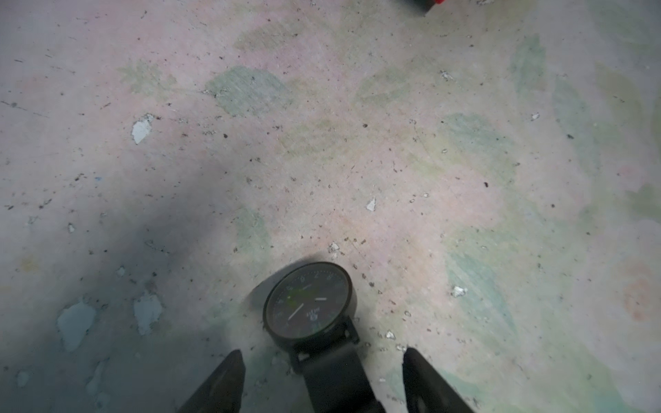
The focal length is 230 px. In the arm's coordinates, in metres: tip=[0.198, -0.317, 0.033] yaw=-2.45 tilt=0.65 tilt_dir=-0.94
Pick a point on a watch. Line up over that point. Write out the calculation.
Watch: at (308, 302)
Where the gripper would land: (323, 352)
Offset right in the picture ≈ -0.006 m
Offset up in the picture ≈ 0.019 m
Picture right, in the arm's axes = (cos(yaw), sin(yaw)) = (cos(-2.45), sin(-2.45)) = (-0.770, -0.638)
Picture up, in the arm's axes = (-sin(yaw), cos(yaw)) = (0.638, -0.770)
Move = offset right × picture right + offset up × picture up = -0.006 × (-0.770, -0.638) + 0.019 × (0.638, -0.770) = (0.017, -0.011) m
Target = tip + move = (0.198, -0.317) + (0.017, -0.011) = (0.215, -0.328) m
Length of the move = √(0.017² + (-0.011)²) = 0.02025 m
Lined up already (within 0.02 m)? 0.02025 ≥ 0.02, so no
